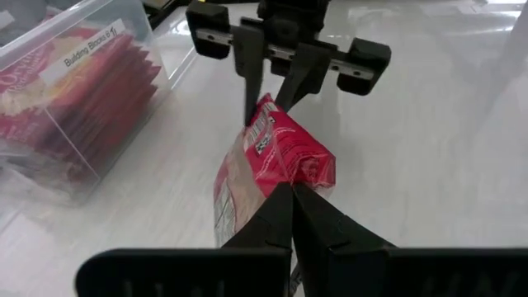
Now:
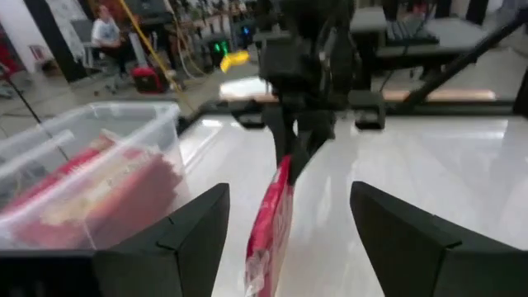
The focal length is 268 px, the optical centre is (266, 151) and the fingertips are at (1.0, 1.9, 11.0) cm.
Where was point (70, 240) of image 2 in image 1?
[34, 130]
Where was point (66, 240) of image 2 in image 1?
[29, 130]
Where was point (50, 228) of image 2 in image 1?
[10, 119]
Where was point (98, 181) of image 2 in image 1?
[52, 60]
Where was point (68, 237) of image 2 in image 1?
[32, 126]
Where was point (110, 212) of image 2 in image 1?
[77, 99]
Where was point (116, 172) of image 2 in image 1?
[73, 50]
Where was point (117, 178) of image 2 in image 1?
[76, 58]
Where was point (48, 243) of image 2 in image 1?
[10, 136]
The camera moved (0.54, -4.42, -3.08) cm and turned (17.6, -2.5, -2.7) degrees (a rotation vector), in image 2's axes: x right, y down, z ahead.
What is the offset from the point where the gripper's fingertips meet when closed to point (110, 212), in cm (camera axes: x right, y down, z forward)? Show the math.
Same point in image 1: (77, 99)
Lens distortion: small
With the camera's turn undone = (77, 99) rotated by (-17.6, 2.5, 2.7) degrees = (97, 174)
Parallax in y = 174 - 212 = -38 px
Pixels from centre = 174 - 151 = 23 px
Depth = (focal length * move down - pixels from centre * move ahead) / parallax = (268 * (-4.42) - 23 * (-3.08)) / (-38) = (-1184.56 - (-70.84)) / (-38) = -1113.72 / (-38) = 29.3 cm
Right of the camera = (x - centre x) * depth / focal length = (110 - 266) * 29.3 / 268 = -17.1 cm
Down from the camera = (y - centre y) * depth / focal length = (212 - 151) * 29.3 / 268 = 6.7 cm
Offset = (right, down, depth) - fingertips = (-17.1, 6.7, 29.3) - (1.0, 1.9, 11.0) = (-18.1, 4.8, 18.3) cm
Between the fingers? no
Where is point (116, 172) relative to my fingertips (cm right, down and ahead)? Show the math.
Same point in image 1: (73, 50)
Lens distortion: small
With the camera's turn undone = (73, 50) rotated by (-17.6, 2.5, 2.7) degrees = (105, 131)
Parallax in y = 131 - 172 = -41 px
Pixels from centre = 131 - 151 = -20 px
Depth = (focal length * move down - pixels from centre * move ahead) / parallax = (268 * (-4.42) - (-20) * (-3.08)) / (-41) = (-1184.56 - 61.6) / (-41) = -1246.16 / (-41) = 30.4 cm
Right of the camera = (x - centre x) * depth / focal length = (116 - 266) * 30.4 / 268 = -17.0 cm
Down from the camera = (y - centre y) * depth / focal length = (172 - 151) * 30.4 / 268 = 2.4 cm
Offset = (right, down, depth) - fingertips = (-17.0, 2.4, 30.4) - (1.0, 1.9, 11.0) = (-18.0, 0.5, 19.4) cm
Between the fingers? no
